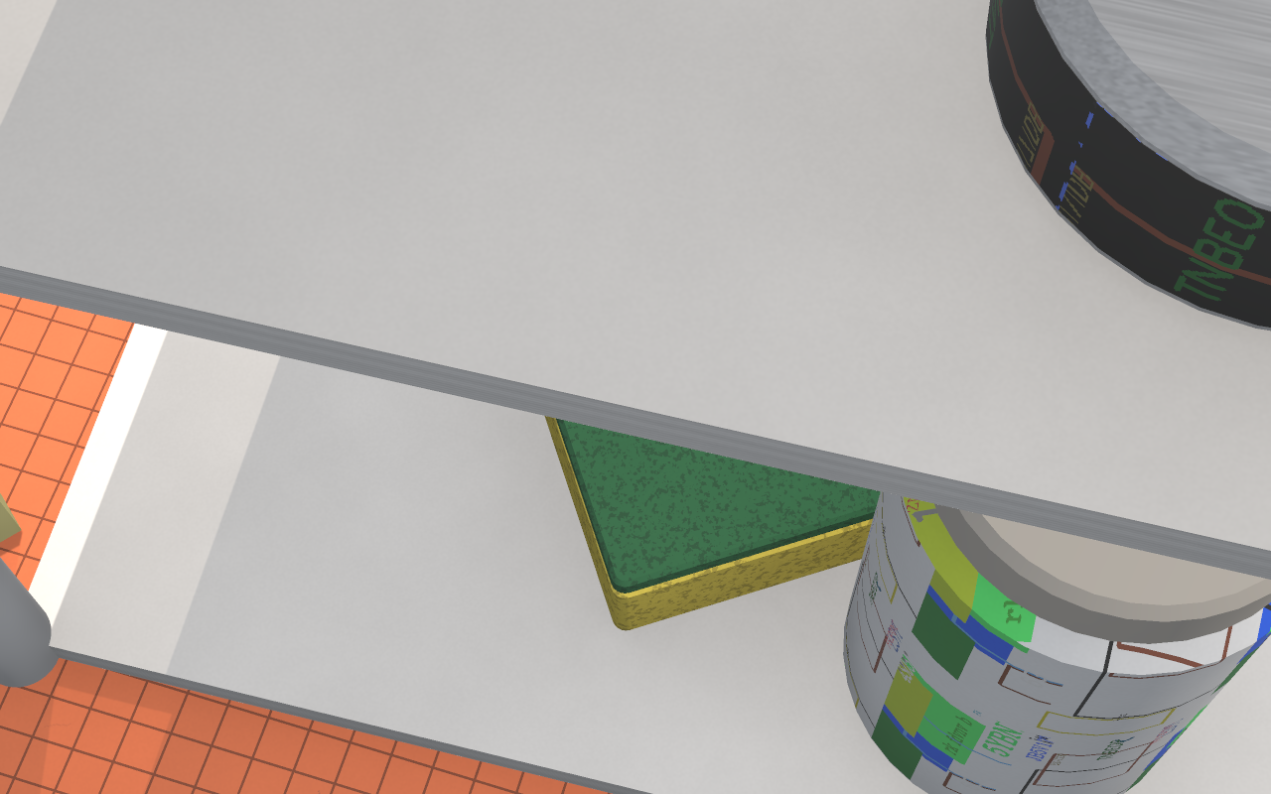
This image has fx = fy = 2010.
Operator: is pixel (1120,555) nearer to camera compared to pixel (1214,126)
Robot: nope
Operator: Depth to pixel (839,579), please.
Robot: 0.453 metres
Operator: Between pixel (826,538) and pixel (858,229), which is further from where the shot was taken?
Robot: pixel (826,538)
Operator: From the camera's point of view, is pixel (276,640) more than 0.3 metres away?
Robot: yep
